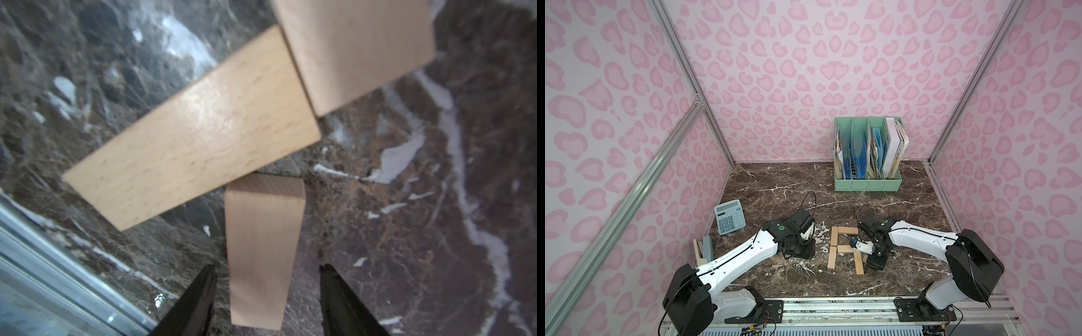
Out of pixel (48, 304) and pixel (405, 228), the one further from the camera is pixel (48, 304).
Measured from the camera, the sixth block near (262, 252) is 7.9 cm away.
The difference in camera distance, pixel (122, 250) minus pixel (332, 165), is 3.6 cm.
As far as I can tell, pixel (90, 70) is 6.5 cm from the camera.
Pixel (328, 297) sits 8.3 cm from the camera.
The image puts pixel (104, 59) at a depth of 6.3 cm.
The distance from pixel (332, 165) to the sixth block near (262, 252) is 4.4 cm.
